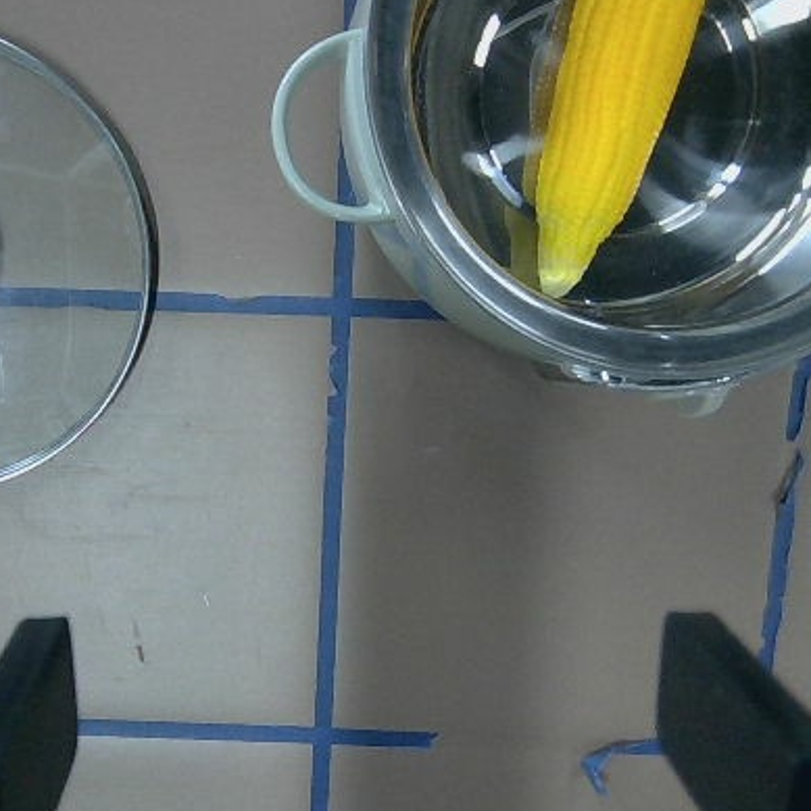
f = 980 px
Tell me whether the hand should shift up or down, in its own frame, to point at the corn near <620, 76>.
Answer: Move the gripper up.
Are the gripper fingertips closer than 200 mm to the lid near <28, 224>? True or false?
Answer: False.
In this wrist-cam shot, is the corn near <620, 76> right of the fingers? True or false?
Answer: True.
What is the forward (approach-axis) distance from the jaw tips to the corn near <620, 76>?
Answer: 270 mm more.
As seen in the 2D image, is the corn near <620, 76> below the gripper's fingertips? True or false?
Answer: False.
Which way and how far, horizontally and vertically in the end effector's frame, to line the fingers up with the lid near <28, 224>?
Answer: The gripper should go 155 mm left and 59 mm up.
